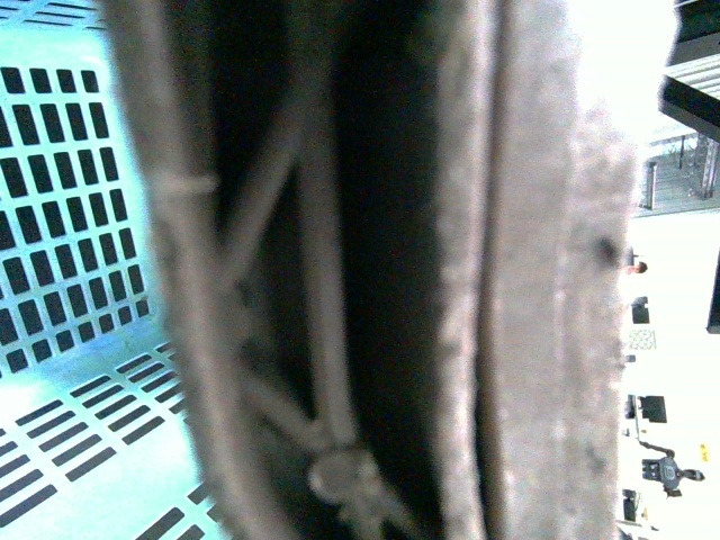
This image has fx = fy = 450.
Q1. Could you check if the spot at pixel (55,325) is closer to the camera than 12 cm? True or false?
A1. False

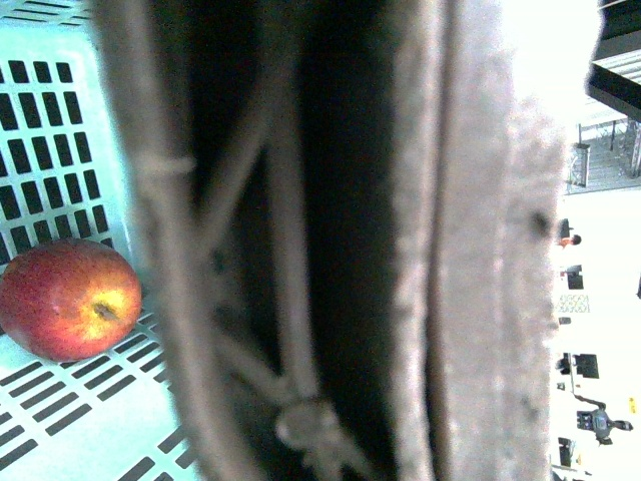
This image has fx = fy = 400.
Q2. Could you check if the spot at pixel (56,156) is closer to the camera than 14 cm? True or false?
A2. False

